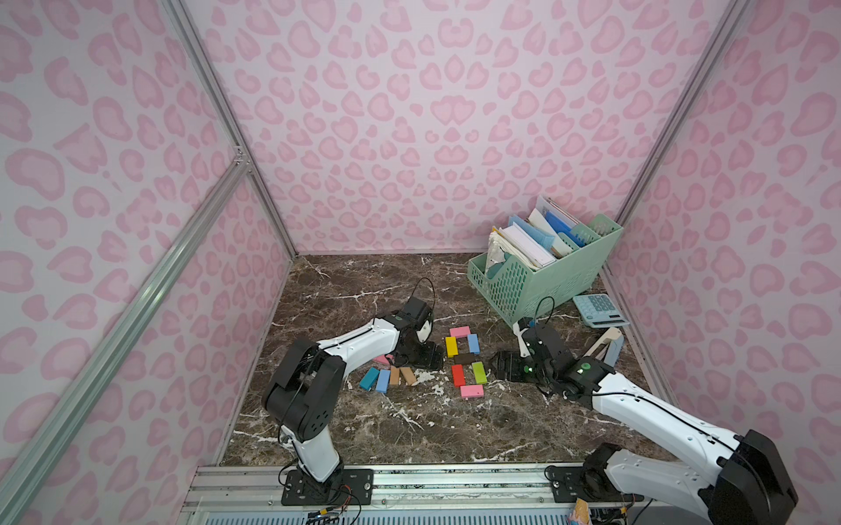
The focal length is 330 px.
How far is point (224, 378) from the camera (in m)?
0.895
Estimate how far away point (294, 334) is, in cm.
102.1
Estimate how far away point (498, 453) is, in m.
0.798
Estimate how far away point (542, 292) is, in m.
0.924
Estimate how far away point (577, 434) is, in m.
0.825
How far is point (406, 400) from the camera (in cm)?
88.3
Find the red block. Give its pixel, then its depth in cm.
(458, 370), 92.7 cm
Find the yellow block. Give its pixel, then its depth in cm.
(453, 347), 97.3 cm
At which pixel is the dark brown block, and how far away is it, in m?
(461, 358), 0.959 m
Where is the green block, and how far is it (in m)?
(481, 377), 0.908 m
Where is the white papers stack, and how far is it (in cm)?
(505, 240), 89.8 cm
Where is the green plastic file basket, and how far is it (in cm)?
(521, 295), 89.6 cm
